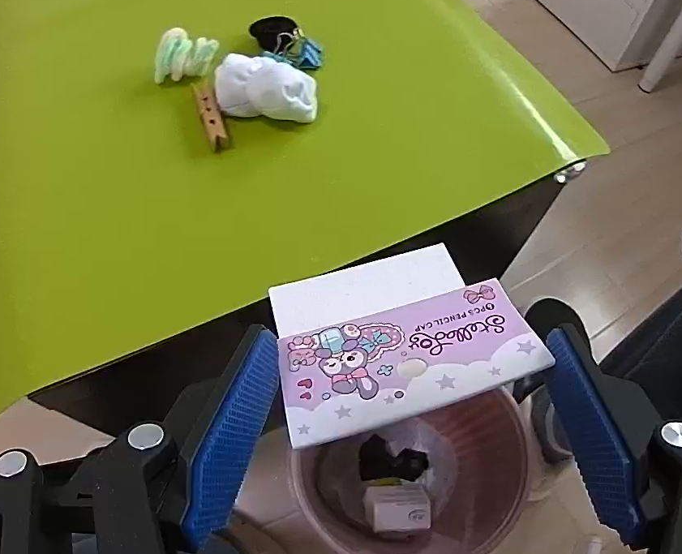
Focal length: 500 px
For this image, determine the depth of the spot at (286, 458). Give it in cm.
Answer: 59.0 cm
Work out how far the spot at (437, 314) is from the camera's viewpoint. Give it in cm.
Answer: 12.7 cm
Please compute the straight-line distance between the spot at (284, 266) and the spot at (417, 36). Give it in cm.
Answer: 23.7 cm
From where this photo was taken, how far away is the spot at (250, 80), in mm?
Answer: 297 mm
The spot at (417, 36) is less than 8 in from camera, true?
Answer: no
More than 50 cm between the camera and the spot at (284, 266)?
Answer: no
